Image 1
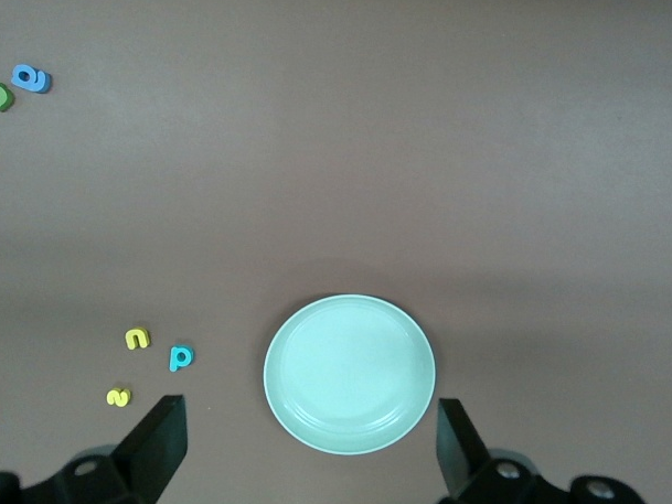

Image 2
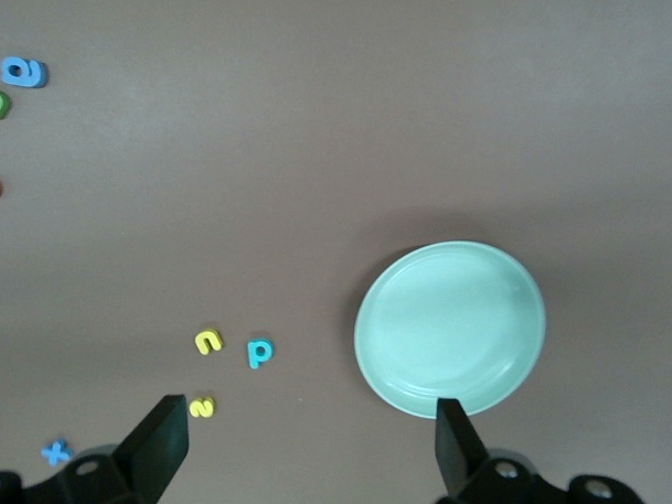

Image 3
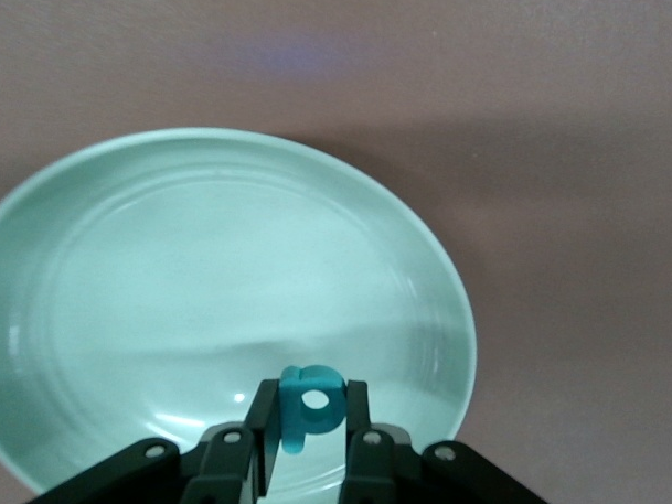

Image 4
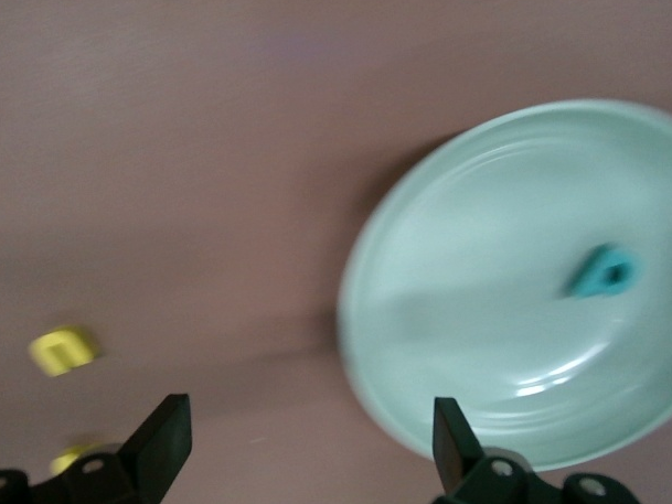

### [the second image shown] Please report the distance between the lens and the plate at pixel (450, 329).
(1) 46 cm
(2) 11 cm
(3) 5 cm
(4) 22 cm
1

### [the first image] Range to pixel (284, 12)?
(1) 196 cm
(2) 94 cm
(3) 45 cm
3

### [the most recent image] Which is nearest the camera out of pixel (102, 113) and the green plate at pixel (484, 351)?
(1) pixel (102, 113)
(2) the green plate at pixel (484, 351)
1

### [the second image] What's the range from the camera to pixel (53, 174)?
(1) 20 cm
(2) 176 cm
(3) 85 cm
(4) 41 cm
4

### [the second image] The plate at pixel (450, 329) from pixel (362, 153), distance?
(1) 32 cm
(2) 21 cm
2

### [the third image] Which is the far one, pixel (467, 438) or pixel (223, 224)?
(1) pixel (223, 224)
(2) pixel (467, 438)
2

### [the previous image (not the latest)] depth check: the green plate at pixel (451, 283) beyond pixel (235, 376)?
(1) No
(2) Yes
1

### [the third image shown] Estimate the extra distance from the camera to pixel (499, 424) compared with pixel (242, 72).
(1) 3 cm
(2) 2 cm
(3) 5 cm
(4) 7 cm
4

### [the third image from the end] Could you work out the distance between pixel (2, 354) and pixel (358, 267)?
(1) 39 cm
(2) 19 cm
1

